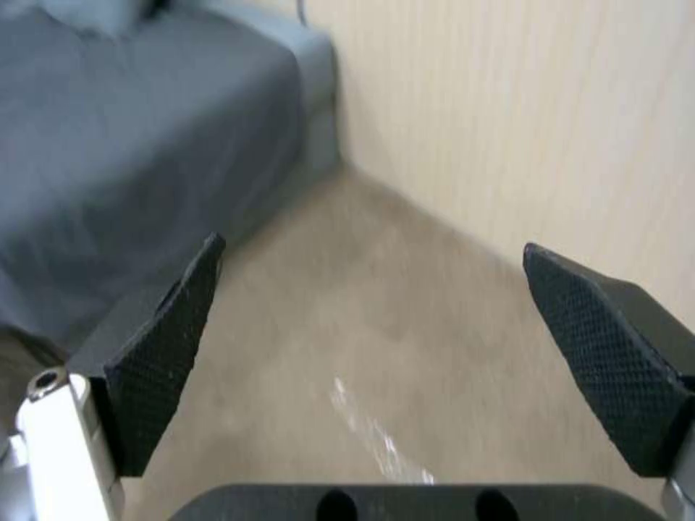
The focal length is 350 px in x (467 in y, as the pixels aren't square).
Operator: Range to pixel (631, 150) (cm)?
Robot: 53.0 centimeters.
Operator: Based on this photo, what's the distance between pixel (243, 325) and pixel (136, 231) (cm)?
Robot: ~23.5 centimeters
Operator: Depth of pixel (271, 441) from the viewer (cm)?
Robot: It's 58.2 centimeters away.
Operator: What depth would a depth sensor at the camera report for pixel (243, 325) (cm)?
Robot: It's about 72.8 centimeters away.
